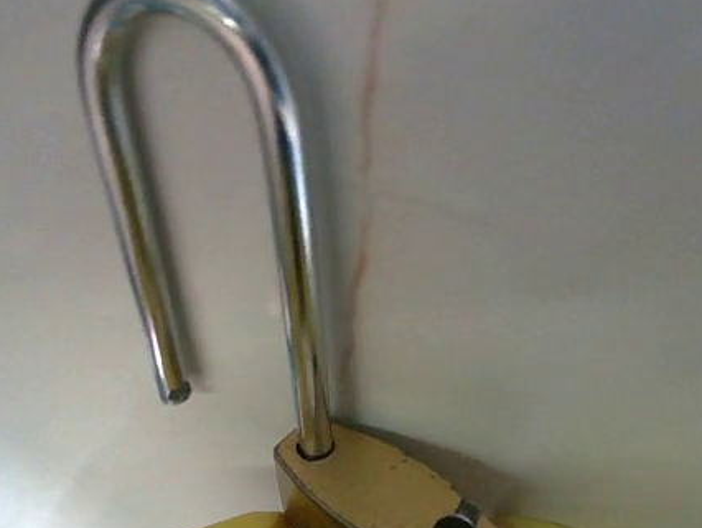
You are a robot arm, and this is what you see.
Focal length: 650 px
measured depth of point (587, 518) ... 82mm
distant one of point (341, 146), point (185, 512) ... point (185, 512)
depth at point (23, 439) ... 114mm
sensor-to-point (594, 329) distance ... 66mm
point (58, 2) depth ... 65mm
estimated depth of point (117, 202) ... 73mm
